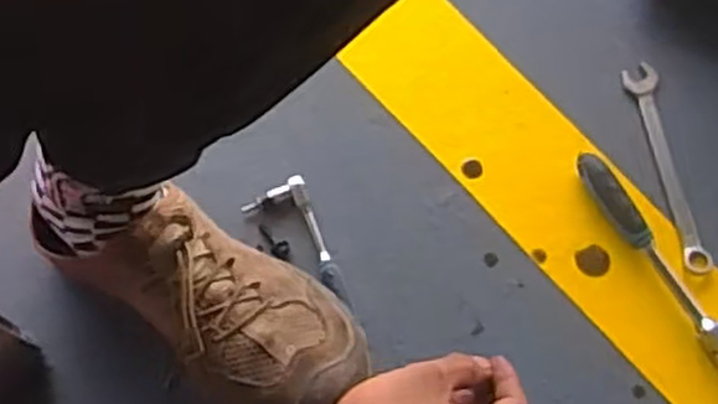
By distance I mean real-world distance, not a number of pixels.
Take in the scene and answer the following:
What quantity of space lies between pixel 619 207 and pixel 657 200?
0.04m

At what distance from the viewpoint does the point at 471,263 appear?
684 millimetres

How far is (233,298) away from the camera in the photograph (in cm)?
57.1

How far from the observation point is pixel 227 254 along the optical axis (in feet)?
1.92

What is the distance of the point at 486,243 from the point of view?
2.257ft

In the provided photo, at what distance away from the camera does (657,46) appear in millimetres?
721

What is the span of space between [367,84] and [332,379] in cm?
26.6

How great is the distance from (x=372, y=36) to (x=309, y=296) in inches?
9.47

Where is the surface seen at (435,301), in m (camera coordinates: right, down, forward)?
(0.058, 0.075, 0.674)

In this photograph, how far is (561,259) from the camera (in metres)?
0.68

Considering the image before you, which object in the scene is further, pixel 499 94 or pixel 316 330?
pixel 499 94

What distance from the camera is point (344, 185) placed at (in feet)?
2.29

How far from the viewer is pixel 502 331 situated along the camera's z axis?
668 millimetres

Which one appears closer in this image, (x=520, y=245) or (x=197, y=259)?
(x=197, y=259)

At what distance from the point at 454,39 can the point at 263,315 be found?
0.971 ft

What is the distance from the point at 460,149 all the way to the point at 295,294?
19.9 centimetres

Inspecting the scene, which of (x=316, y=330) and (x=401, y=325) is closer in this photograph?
(x=316, y=330)

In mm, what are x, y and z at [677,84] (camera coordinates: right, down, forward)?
(257, -95, 719)

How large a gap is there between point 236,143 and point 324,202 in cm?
8.4

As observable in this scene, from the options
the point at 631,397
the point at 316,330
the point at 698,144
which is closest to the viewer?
the point at 316,330

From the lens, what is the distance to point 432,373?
0.54 m

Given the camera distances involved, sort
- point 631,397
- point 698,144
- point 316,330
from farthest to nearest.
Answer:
point 698,144 > point 631,397 > point 316,330

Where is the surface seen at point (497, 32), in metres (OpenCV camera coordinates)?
(0.116, -0.142, 0.740)
